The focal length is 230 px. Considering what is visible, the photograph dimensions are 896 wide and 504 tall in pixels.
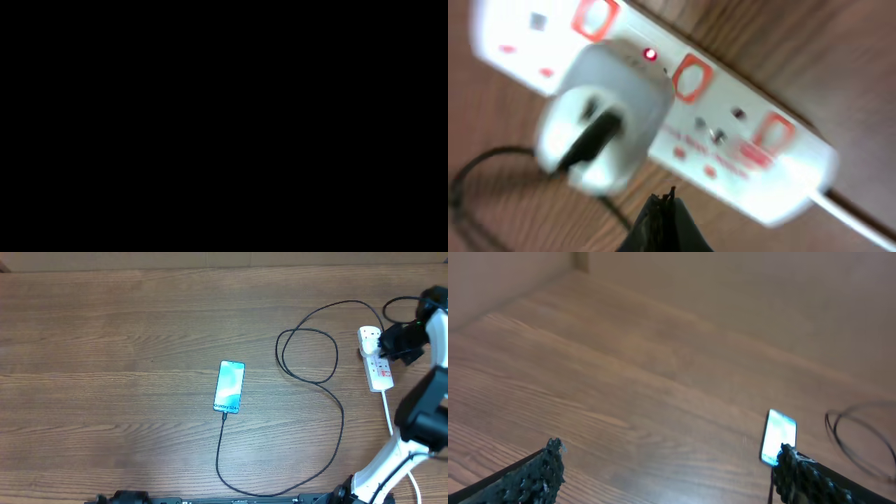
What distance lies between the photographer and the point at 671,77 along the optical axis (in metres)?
0.113

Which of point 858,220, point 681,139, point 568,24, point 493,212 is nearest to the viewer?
point 568,24

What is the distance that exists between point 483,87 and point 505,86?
1.8 centimetres

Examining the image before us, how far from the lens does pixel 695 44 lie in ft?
0.418

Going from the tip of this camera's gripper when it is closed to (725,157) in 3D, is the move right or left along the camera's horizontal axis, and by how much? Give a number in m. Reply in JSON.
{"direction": "right", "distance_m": 0.032}

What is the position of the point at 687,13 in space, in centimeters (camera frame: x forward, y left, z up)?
(12.1, -1.0, 6.0)

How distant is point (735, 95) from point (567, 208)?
7.25 inches

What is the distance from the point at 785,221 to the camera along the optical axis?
7.20 inches

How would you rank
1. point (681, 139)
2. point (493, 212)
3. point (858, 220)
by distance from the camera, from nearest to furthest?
point (681, 139)
point (858, 220)
point (493, 212)

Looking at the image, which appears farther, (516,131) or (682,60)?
(516,131)

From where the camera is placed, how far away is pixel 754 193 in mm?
141

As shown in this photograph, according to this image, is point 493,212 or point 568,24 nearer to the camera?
point 568,24

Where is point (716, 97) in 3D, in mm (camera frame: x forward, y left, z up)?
(116, -23, 14)

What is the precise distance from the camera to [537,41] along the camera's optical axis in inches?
4.44

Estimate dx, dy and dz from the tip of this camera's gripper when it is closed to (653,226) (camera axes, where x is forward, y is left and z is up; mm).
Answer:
(-28, 5, 5)

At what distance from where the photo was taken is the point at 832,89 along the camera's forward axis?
13.0 cm

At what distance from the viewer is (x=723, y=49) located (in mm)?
127

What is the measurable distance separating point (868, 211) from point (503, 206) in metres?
0.316

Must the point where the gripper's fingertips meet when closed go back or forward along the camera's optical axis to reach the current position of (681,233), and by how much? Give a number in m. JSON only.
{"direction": "back", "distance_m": 0.032}

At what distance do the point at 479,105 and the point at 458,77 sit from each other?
2.2 cm

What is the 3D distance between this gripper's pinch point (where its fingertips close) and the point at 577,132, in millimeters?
50

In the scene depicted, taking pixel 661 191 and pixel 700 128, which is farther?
pixel 661 191

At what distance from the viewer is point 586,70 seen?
85mm

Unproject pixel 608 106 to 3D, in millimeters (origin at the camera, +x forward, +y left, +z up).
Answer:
(86, 23, 7)

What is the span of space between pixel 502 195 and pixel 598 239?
0.100 meters

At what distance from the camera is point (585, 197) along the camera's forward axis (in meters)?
0.199

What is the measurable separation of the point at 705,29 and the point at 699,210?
0.458ft
